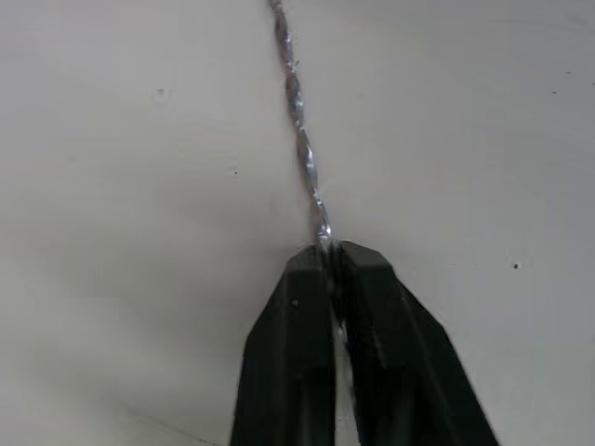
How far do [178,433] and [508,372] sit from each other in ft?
0.271

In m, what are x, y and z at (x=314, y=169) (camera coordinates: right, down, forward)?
(0.005, -0.014, 0.102)

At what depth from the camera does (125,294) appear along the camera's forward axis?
10.1 cm

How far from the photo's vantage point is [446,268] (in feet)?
0.304

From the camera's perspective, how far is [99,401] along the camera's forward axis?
0.096 metres

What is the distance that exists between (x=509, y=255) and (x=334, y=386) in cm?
6.0

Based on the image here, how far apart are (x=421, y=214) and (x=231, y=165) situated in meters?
0.054

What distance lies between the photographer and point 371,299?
0.070 metres

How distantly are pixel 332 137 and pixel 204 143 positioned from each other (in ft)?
0.123

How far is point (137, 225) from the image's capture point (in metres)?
0.105

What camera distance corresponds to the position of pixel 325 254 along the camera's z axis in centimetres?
9.7

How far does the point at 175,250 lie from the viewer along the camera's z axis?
4.02 inches

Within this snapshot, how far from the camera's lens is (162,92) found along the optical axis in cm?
11.3

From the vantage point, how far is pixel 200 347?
3.71 inches

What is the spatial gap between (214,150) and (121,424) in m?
0.078

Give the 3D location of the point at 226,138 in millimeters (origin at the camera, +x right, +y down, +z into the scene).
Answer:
(-20, -24, 107)

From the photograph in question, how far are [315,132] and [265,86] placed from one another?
0.070 ft

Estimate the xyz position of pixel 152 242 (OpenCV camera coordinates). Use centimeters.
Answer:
(-4.0, 0.7, 10.3)
